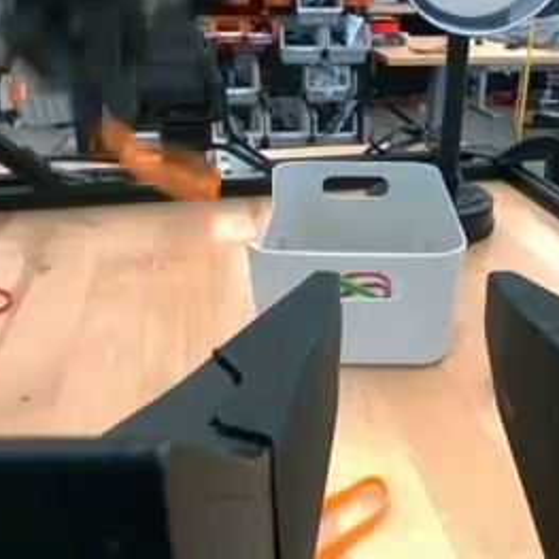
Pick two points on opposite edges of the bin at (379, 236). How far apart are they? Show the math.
Actual size ≈ 12.6 cm
Edge pixels: (249, 263), (460, 263)
Size in the image = 460 − 249 = 211 px
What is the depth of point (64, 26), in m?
0.355
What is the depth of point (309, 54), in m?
2.290
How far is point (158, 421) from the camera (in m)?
0.061
